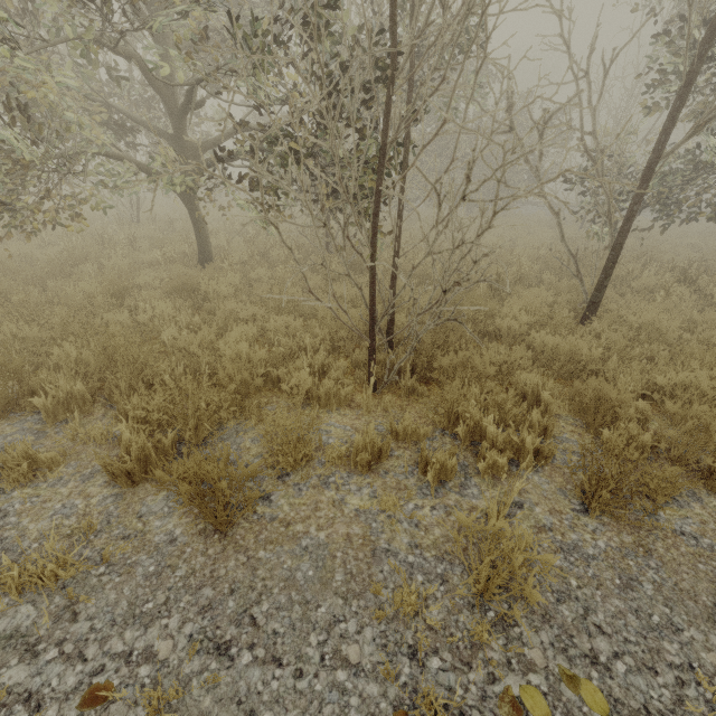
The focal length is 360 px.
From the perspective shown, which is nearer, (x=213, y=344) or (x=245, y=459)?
(x=245, y=459)

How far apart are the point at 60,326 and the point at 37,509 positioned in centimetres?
284

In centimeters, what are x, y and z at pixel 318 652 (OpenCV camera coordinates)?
(-21, 158, 192)

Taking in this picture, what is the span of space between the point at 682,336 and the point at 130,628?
7.98 meters

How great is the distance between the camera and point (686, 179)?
25.9 feet

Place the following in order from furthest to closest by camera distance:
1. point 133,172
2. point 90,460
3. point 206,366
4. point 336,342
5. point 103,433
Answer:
1. point 133,172
2. point 336,342
3. point 206,366
4. point 103,433
5. point 90,460

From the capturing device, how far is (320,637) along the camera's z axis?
1.98 m

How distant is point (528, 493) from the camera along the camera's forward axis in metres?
2.95

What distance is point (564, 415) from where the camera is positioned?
13.5 ft

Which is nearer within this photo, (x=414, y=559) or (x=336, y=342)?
(x=414, y=559)

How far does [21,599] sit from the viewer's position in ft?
6.70

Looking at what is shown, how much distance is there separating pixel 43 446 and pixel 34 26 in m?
6.28

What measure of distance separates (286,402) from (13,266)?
6.14 m

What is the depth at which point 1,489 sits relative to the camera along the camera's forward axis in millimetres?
2730

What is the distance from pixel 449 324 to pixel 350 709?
405 centimetres

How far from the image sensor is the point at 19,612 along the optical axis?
2.01 meters

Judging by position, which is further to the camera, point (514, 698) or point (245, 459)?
point (245, 459)

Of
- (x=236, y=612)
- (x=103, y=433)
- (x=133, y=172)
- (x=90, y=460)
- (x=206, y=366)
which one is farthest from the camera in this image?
(x=133, y=172)

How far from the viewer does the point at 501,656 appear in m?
1.94

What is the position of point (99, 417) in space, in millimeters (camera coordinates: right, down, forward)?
(-2572, 594, 3555)

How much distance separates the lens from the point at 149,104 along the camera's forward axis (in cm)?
873

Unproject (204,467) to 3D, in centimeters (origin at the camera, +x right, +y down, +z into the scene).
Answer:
(-97, 69, 226)

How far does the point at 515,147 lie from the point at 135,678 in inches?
162
